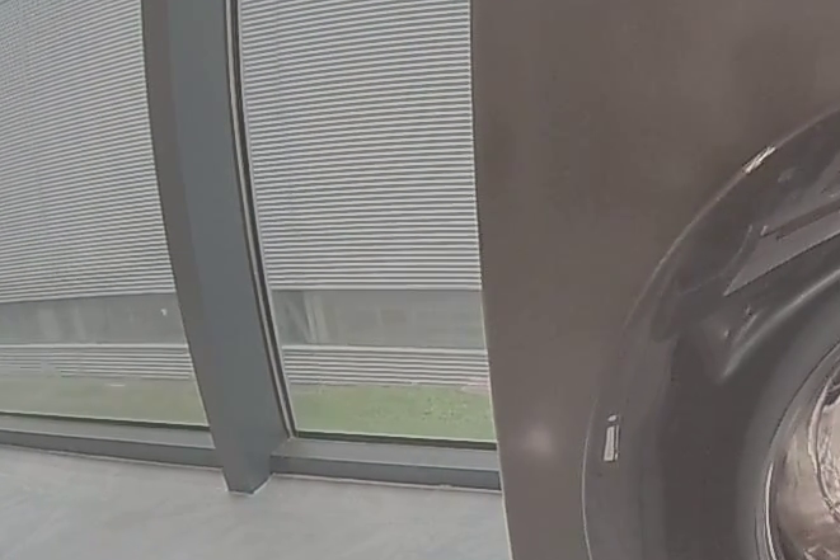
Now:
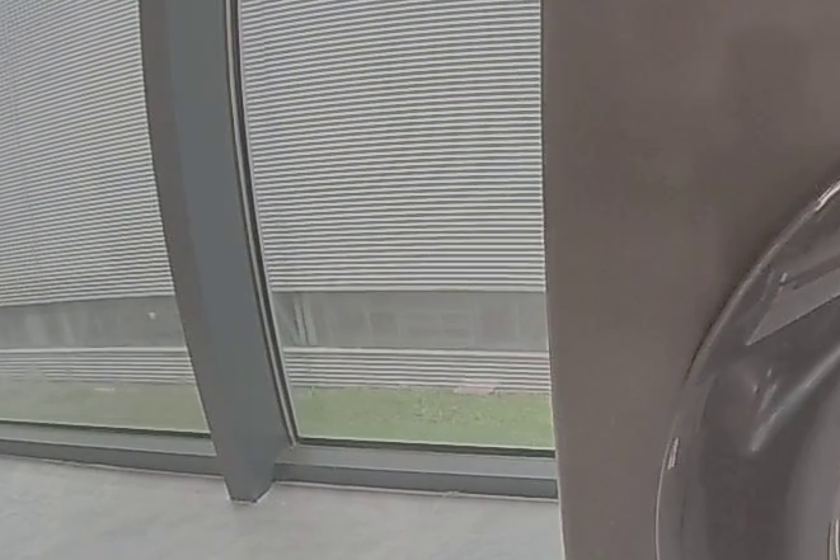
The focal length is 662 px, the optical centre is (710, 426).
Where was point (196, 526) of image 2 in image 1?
[194, 516]
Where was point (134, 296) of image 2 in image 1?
[146, 292]
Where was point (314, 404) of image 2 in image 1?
[316, 399]
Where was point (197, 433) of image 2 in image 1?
[199, 426]
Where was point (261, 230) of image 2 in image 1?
[260, 228]
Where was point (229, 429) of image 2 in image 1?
[226, 423]
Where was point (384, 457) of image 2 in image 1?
[379, 451]
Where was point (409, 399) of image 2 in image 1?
[404, 394]
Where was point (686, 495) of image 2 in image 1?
[613, 481]
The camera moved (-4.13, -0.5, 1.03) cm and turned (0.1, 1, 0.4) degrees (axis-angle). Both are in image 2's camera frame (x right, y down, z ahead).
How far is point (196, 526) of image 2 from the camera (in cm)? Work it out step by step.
Same point in image 1: (194, 516)
Lens distortion: too large to triangulate
Estimated depth ≈ 101.6 cm
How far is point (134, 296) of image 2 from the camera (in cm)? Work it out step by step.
Same point in image 1: (146, 292)
Lens distortion: too large to triangulate
Estimated depth ≈ 106.0 cm
